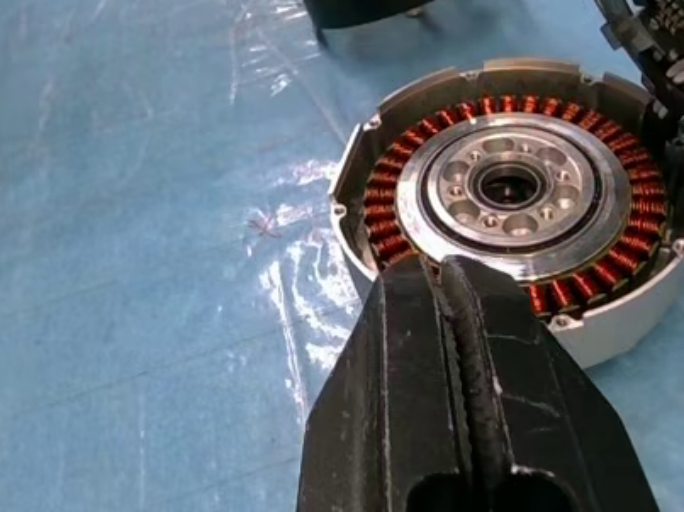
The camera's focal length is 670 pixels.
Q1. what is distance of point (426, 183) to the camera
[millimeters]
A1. Roughly 177 mm from the viewpoint.

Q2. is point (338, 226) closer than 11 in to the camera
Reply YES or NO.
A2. YES

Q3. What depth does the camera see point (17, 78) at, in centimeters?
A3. About 29.7 cm.

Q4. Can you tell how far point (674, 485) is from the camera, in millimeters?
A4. It's about 146 mm away.

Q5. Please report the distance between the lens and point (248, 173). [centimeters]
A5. 22.9 cm, roughly.

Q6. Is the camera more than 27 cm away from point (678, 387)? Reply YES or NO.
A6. NO

